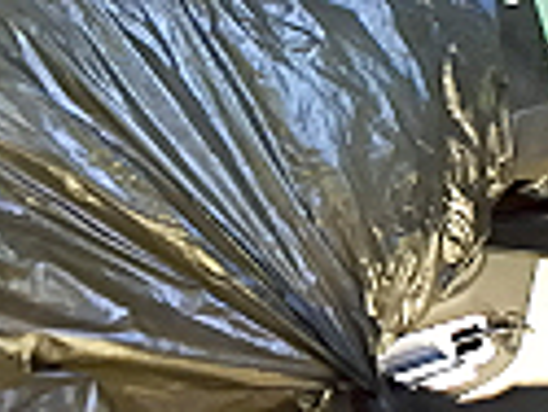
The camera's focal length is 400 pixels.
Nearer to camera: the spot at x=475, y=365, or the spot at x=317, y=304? Depth-wise, of the spot at x=475, y=365 and the spot at x=317, y=304, the nearer is the spot at x=317, y=304.
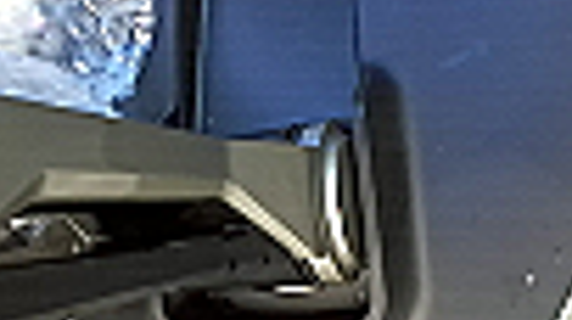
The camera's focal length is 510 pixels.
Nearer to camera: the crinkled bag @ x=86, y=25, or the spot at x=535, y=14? Depth-wise, of the crinkled bag @ x=86, y=25 and the spot at x=535, y=14, the nearer is the spot at x=535, y=14.
